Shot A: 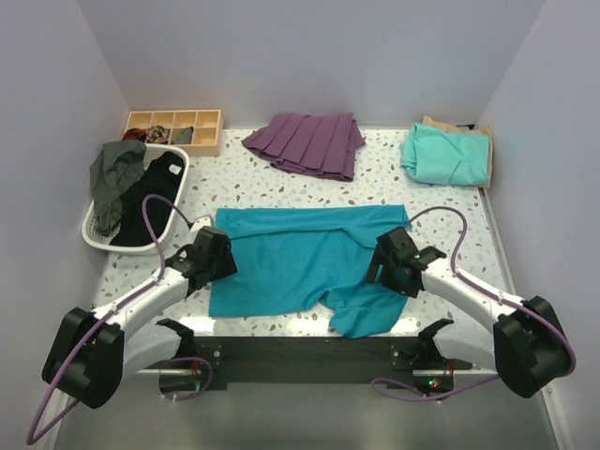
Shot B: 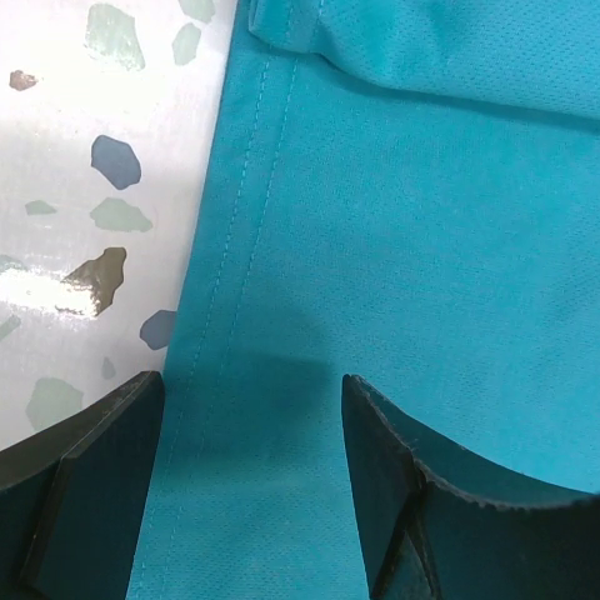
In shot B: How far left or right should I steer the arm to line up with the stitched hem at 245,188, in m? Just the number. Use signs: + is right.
-0.001
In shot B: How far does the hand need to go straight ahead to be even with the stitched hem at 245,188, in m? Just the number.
0.040
